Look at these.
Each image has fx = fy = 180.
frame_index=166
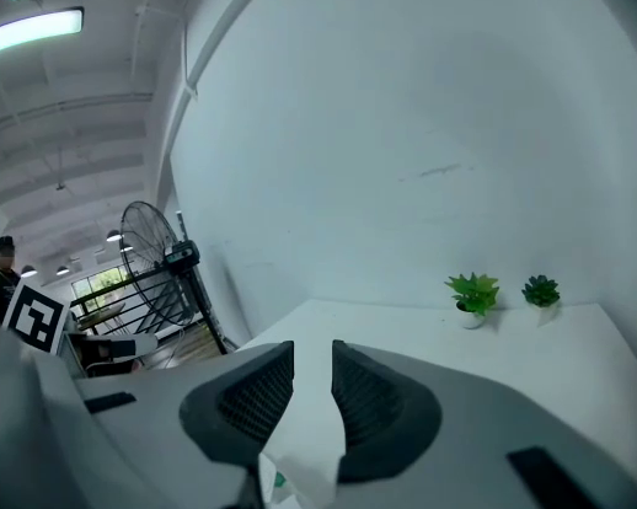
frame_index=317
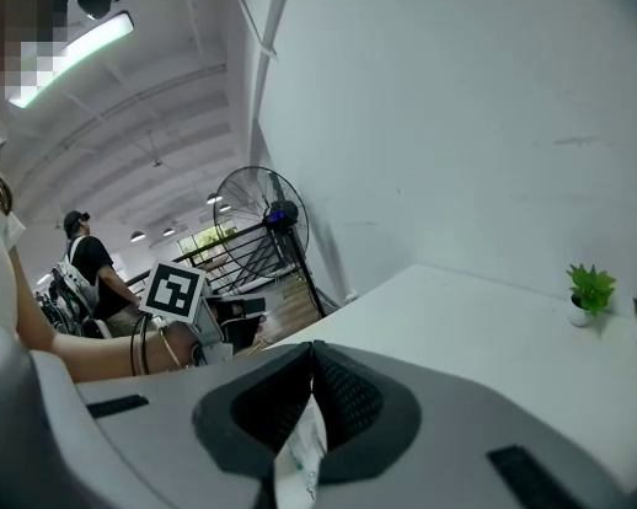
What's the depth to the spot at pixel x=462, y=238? 409 millimetres
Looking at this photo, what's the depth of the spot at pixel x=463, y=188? 357 millimetres
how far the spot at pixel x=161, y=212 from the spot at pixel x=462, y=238 5718 millimetres
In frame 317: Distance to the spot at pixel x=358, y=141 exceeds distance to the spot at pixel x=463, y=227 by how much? 208 millimetres
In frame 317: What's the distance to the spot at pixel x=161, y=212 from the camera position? 3891 millimetres
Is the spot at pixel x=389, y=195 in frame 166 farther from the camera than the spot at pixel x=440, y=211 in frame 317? No
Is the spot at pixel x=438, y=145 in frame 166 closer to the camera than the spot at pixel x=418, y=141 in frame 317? Yes
